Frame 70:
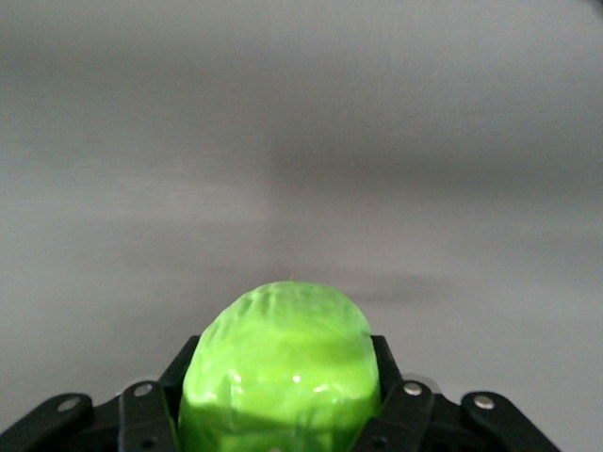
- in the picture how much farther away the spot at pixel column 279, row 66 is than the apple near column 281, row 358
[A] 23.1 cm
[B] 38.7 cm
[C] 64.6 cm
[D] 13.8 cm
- [D] 13.8 cm
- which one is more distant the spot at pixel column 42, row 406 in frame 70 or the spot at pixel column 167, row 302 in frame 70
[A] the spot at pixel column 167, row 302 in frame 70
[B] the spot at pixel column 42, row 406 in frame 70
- [A] the spot at pixel column 167, row 302 in frame 70
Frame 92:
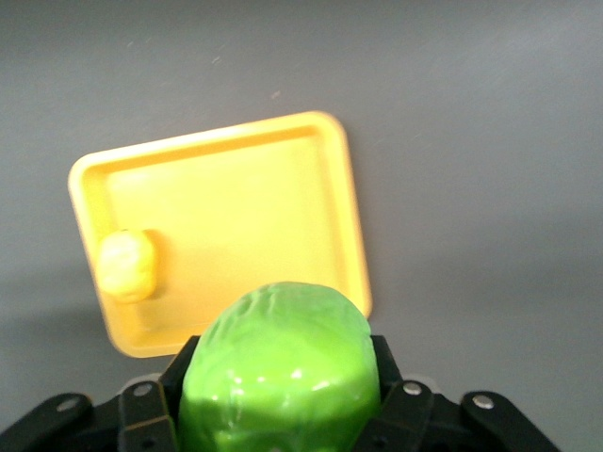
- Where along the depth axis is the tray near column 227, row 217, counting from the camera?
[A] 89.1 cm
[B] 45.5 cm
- [B] 45.5 cm
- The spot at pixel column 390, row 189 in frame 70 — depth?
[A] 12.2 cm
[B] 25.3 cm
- [B] 25.3 cm
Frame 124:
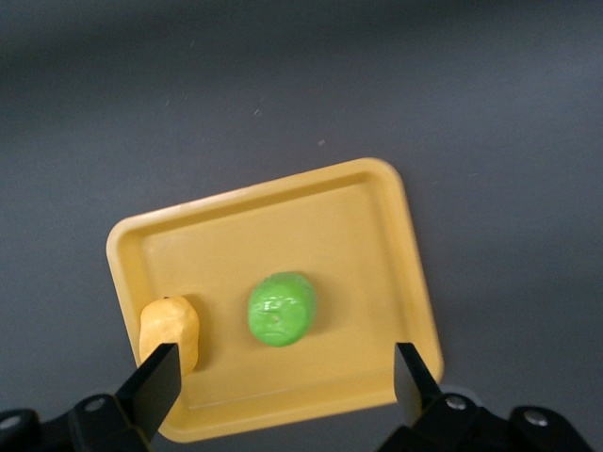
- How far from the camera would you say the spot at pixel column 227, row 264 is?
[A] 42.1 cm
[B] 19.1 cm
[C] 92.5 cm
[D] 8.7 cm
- [A] 42.1 cm
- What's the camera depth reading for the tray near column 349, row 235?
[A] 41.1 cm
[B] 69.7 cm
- [A] 41.1 cm
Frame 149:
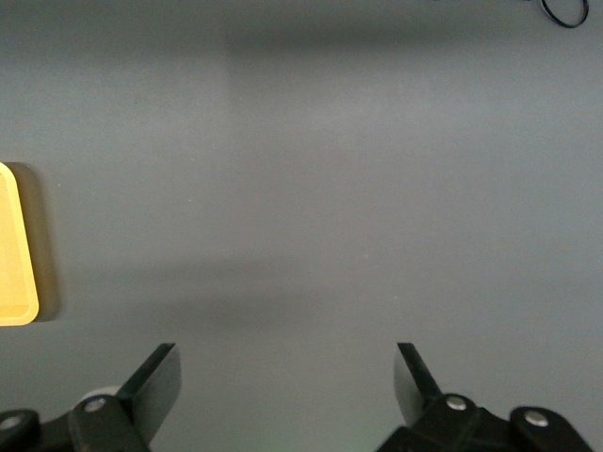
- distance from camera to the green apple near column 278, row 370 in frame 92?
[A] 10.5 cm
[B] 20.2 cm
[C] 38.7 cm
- [A] 10.5 cm
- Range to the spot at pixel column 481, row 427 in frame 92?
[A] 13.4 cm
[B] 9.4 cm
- [B] 9.4 cm
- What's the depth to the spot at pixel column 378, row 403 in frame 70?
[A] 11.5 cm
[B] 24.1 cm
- [A] 11.5 cm
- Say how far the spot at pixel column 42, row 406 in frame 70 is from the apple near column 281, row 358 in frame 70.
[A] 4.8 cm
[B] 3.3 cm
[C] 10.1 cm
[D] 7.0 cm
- [D] 7.0 cm
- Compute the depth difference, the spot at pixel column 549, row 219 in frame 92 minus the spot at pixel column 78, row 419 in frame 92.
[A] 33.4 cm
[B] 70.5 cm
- [A] 33.4 cm
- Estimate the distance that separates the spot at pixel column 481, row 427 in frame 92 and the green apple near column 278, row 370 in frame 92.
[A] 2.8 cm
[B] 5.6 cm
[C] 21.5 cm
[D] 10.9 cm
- [B] 5.6 cm
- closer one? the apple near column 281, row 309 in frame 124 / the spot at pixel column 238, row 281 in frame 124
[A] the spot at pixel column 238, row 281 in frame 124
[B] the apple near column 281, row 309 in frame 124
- [B] the apple near column 281, row 309 in frame 124
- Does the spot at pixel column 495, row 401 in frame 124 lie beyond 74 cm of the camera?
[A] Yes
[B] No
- [B] No
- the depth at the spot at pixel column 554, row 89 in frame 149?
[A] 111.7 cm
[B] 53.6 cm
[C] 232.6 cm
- [B] 53.6 cm
